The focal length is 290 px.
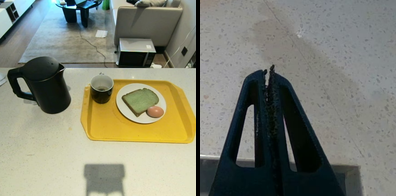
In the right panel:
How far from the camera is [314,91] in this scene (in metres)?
0.304

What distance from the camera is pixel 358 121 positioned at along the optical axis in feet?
0.988

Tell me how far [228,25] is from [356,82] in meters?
0.150

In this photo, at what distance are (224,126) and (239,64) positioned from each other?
0.225 feet

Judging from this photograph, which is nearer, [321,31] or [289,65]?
[289,65]

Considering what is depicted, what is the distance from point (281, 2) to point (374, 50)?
11.8 cm

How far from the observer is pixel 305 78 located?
30.8 centimetres

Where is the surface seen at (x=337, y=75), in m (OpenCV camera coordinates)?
(0.040, -0.023, 0.319)

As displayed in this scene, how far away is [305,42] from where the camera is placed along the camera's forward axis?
12.95 inches

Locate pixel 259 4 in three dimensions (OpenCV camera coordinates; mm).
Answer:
(-46, -110, 340)

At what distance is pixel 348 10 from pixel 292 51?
93 millimetres

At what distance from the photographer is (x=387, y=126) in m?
0.306

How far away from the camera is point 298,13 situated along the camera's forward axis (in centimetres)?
34.6

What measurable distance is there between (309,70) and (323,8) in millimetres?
91

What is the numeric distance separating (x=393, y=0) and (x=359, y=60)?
106mm

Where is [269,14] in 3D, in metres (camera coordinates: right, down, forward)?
(-0.033, -0.096, 0.336)

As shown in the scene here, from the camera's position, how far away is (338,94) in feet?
1.014

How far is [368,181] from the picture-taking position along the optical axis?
0.910 feet

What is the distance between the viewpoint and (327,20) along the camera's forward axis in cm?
35.0
